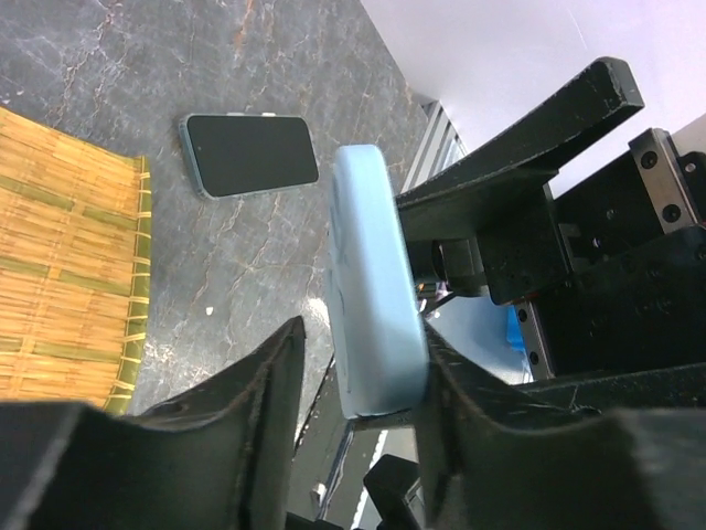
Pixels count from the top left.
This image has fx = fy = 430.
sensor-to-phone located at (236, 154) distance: 38.6 cm.
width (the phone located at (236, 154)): 7.2 cm.
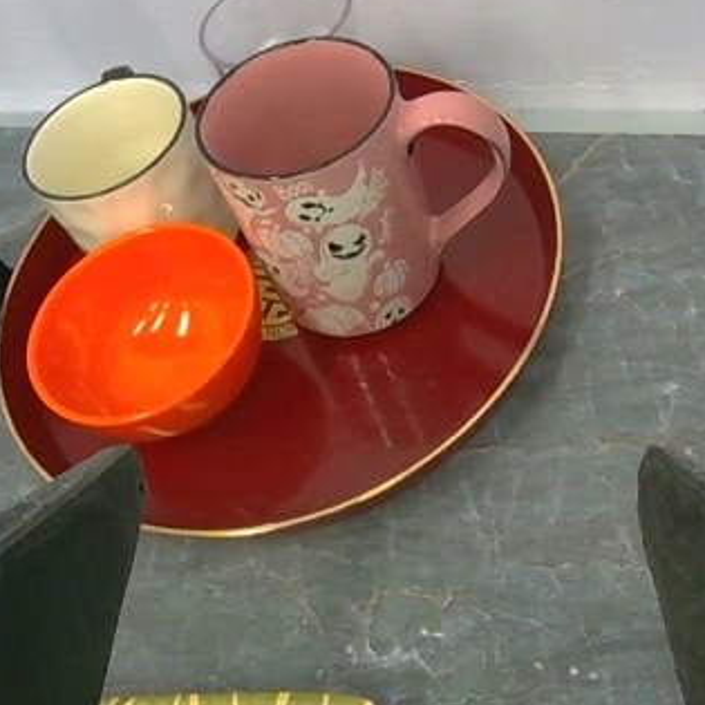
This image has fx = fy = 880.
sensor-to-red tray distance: 40.9 cm.
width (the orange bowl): 11.2 cm.
